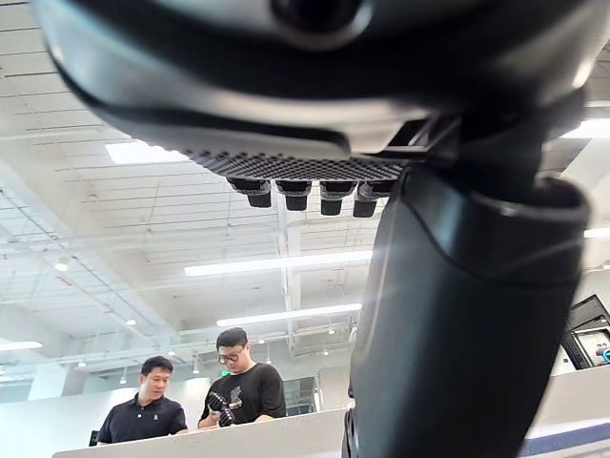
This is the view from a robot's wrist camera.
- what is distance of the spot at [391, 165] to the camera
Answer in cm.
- 6.7 centimeters
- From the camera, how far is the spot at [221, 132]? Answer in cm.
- 5.2 centimeters
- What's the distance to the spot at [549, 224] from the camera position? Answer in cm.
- 4.3 centimeters
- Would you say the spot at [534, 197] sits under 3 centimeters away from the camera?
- No
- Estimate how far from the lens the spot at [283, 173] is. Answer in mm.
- 81 millimeters
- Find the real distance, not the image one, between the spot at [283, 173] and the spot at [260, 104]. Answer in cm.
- 3.4 centimeters
